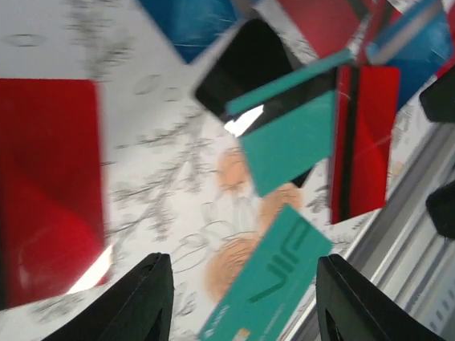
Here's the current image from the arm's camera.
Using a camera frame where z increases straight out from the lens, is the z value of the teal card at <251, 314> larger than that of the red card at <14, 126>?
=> yes
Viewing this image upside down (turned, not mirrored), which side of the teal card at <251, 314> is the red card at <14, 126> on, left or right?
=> right
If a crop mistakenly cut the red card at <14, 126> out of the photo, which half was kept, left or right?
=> right
